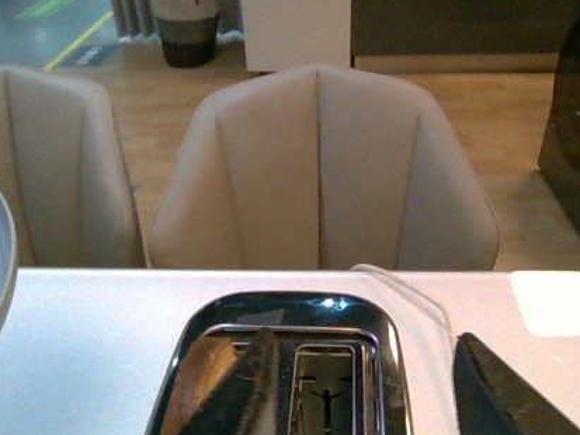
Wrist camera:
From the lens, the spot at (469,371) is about 0.088 metres away.
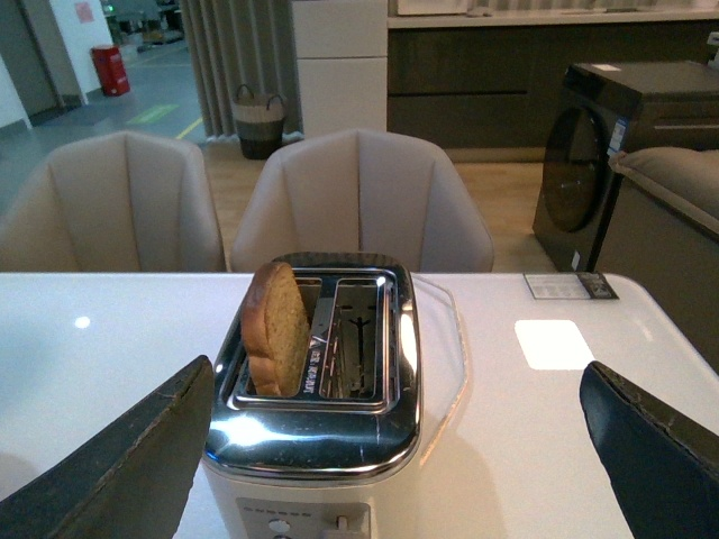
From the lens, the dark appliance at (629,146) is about 1.539 metres away.
